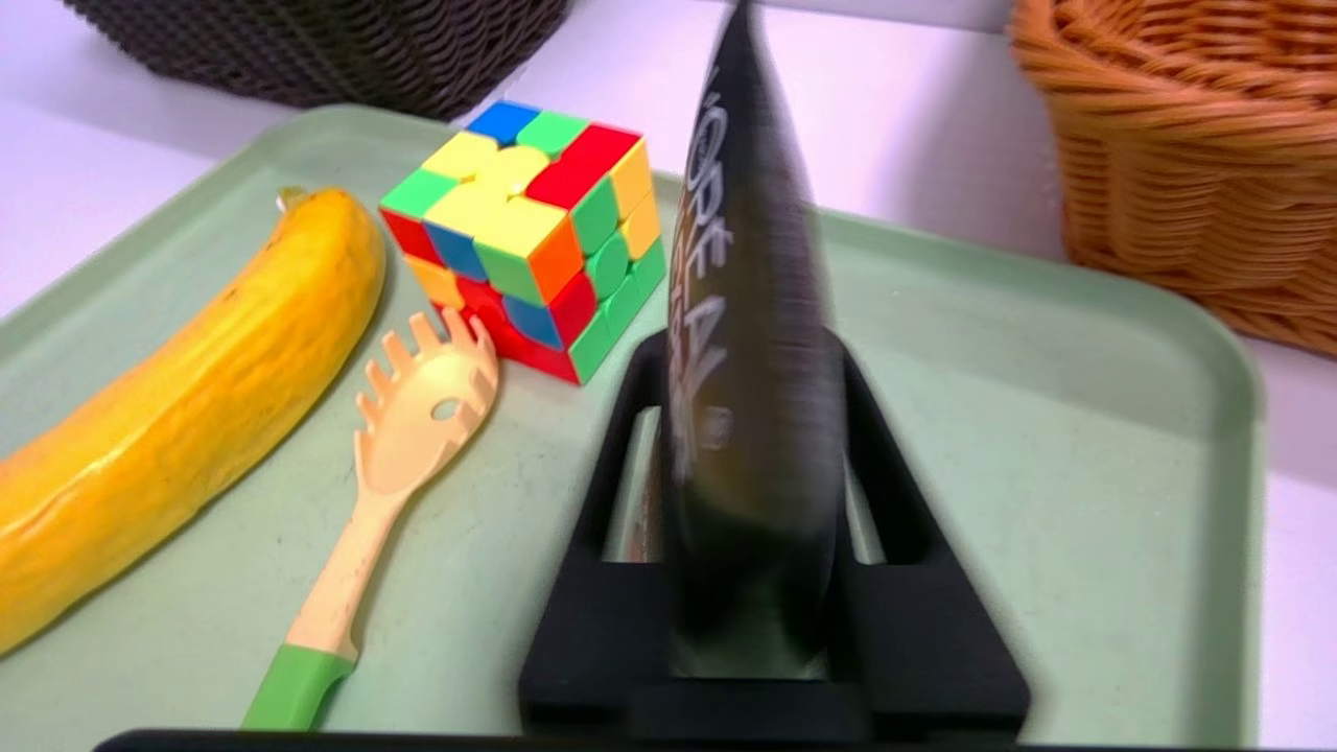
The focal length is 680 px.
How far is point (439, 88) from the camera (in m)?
0.304
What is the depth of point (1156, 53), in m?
0.135
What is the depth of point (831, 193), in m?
0.258
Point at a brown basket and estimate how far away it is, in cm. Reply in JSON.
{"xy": [1186, 85], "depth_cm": 13.2}
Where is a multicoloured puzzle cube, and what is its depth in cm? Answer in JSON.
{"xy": [522, 215], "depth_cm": 17.5}
